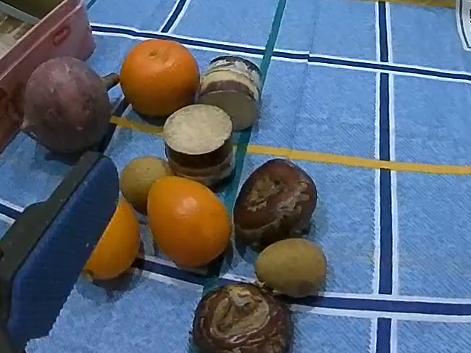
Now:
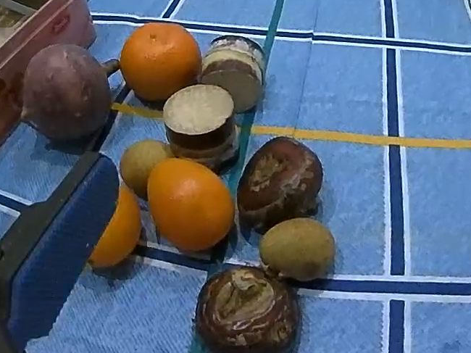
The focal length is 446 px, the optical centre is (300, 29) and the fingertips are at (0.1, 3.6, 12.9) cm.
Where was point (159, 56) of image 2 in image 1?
[159, 73]
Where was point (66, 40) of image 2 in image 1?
[66, 52]
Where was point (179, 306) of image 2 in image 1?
[176, 318]
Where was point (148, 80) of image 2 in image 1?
[147, 97]
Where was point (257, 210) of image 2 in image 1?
[254, 229]
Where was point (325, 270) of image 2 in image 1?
[317, 288]
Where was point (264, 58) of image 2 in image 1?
[261, 78]
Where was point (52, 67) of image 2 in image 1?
[54, 82]
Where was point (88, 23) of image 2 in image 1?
[87, 34]
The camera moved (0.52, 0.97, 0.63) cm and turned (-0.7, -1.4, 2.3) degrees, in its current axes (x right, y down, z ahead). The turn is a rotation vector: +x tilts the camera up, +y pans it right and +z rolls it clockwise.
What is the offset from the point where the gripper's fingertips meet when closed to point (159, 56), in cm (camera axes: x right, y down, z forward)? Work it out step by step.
Match in image 1: (159, 73)
Lens distortion: small
With the camera's turn undone = (159, 73) rotated by (0.7, 1.4, -2.3) degrees = (173, 73)
Parallax in y = 73 - 56 = 17 px
Pixels from centre = 73 - 29 = 44 px
Depth = (focal length × move down - pixels from centre × move ahead) / parallax = (446 × 0.97 - 44 × 0.63) / 17 = (432.62 - 27.72) / 17 = 404.9 / 17 = 23.8 cm
Right of the camera ≈ -7.8 cm
Down from the camera ≈ 1.5 cm
Offset = (right, down, depth) - fingertips = (-7.8, 1.5, 23.8) - (0.1, 3.6, 12.9) = (-7.9, -2.1, 10.9) cm
Between the fingers? no
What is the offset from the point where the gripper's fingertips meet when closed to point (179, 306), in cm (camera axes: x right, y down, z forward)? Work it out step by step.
Match in image 1: (176, 318)
Lens distortion: large, but it has little effect on this depth
With the camera's turn undone = (176, 318) rotated by (0.7, 1.4, -2.3) degrees = (200, 313)
Parallax in x = 200 - 179 = 21 px
Pixels from centre = 200 - 300 = -100 px
Depth = (focal length × move right - pixels from centre × move ahead) / parallax = (446 × 0.52 - (-100) × 0.63) / 21 = (231.92 - (-63)) / 21 = 294.92 / 21 = 14.0 cm
Right of the camera ≈ -4.6 cm
Down from the camera ≈ 10.5 cm
Offset = (right, down, depth) - fingertips = (-4.6, 10.5, 14.0) - (0.1, 3.6, 12.9) = (-4.7, 6.9, 1.1) cm
Between the fingers? no
